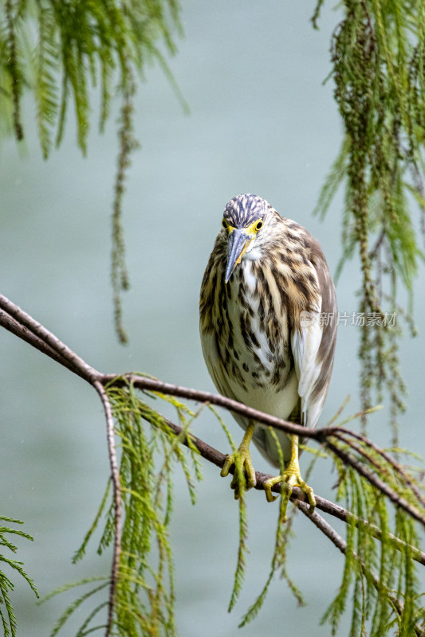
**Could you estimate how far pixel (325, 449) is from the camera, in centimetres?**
about 60.3 centimetres

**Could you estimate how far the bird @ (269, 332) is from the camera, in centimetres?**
about 97.1 centimetres

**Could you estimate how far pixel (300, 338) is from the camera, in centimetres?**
about 97.0 centimetres

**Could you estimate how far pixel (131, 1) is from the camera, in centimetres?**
about 83.9 centimetres

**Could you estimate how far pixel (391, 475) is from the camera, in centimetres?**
about 59.9 centimetres

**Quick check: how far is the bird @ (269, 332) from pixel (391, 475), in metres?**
about 0.384 metres

